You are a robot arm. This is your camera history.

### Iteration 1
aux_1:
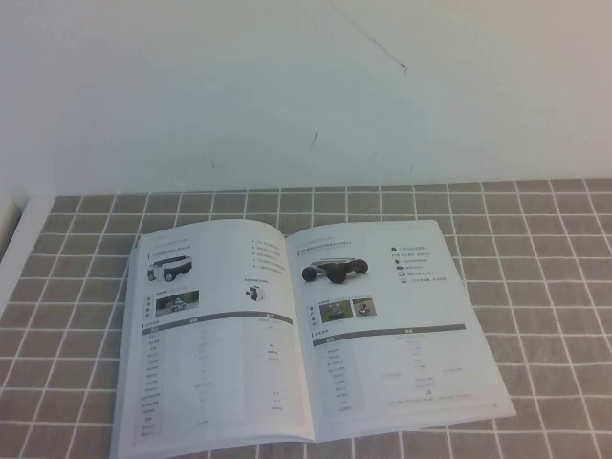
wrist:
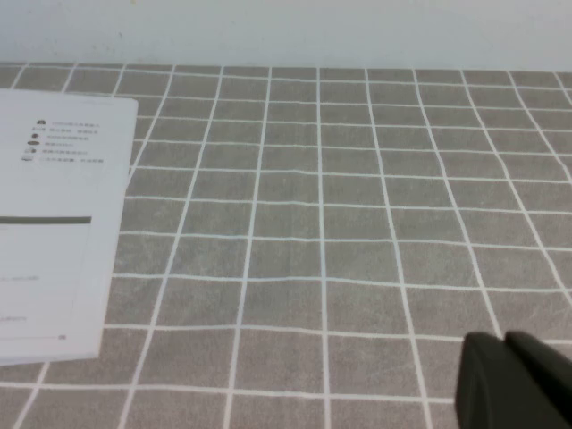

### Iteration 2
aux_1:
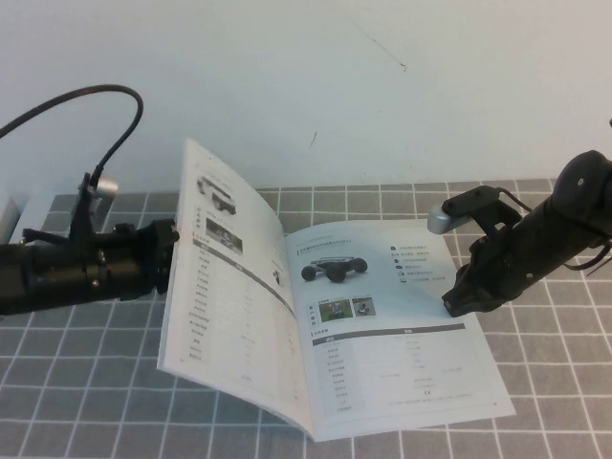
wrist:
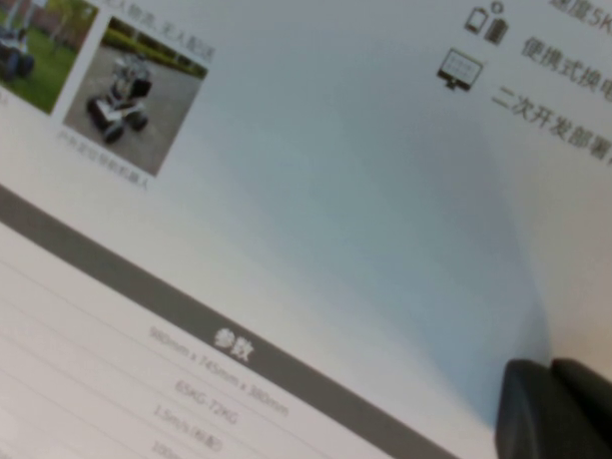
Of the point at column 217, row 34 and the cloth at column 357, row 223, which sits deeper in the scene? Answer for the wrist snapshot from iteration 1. The point at column 217, row 34
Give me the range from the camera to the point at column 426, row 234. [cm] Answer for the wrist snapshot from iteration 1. 36.9cm
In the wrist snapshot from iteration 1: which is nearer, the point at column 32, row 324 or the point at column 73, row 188 The point at column 32, row 324
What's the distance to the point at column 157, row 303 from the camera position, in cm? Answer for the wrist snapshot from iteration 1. 31.5cm
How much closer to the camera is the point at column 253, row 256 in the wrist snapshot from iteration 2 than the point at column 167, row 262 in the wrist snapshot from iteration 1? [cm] 21.0cm
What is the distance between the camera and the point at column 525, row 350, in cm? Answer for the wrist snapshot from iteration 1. 10.4cm
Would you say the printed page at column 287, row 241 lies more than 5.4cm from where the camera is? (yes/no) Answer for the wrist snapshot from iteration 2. Yes
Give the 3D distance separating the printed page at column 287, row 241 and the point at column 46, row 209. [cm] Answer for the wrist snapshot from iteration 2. 5.6cm
